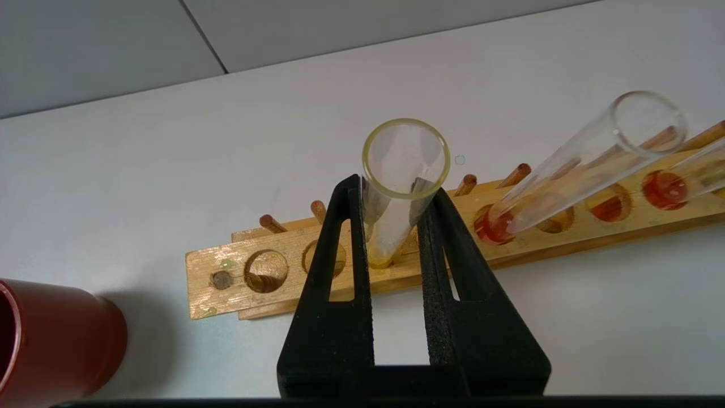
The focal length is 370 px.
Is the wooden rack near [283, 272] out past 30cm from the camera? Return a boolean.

False

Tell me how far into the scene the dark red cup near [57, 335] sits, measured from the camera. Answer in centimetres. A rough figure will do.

20

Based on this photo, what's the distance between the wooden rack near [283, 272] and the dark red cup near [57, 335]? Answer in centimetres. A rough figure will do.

14

